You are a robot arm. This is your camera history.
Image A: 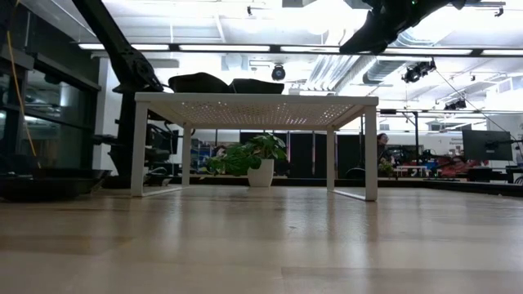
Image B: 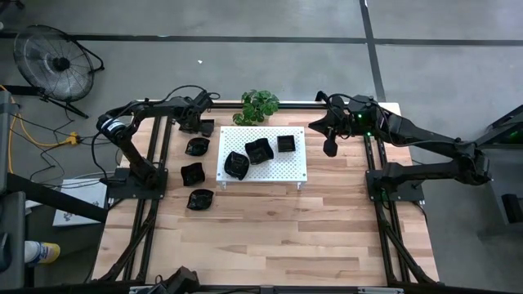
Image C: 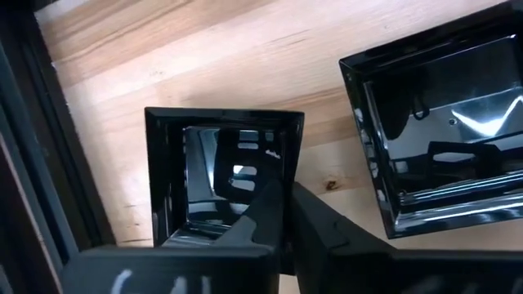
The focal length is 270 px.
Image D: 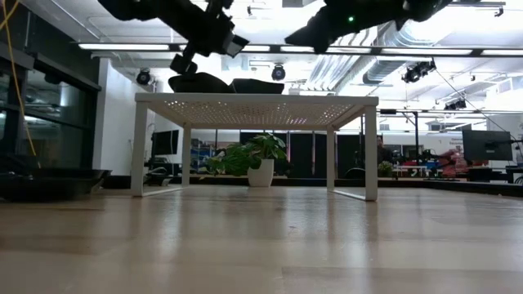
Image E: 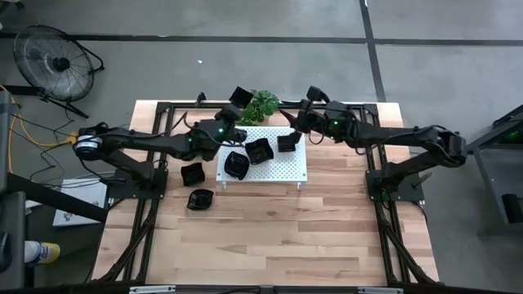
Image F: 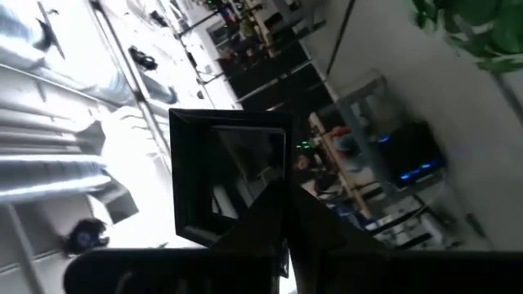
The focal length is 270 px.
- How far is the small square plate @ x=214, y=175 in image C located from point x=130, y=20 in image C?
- 70 millimeters.
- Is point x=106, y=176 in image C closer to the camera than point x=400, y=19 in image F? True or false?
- True.
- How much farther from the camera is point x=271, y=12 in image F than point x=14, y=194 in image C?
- 2963 millimeters.
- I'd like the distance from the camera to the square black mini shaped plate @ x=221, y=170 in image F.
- 114 millimeters.
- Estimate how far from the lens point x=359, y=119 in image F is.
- 2921 millimeters.
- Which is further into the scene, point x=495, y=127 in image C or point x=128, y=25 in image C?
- Point x=128, y=25 in image C.
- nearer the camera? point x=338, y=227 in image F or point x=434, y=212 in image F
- Point x=338, y=227 in image F.
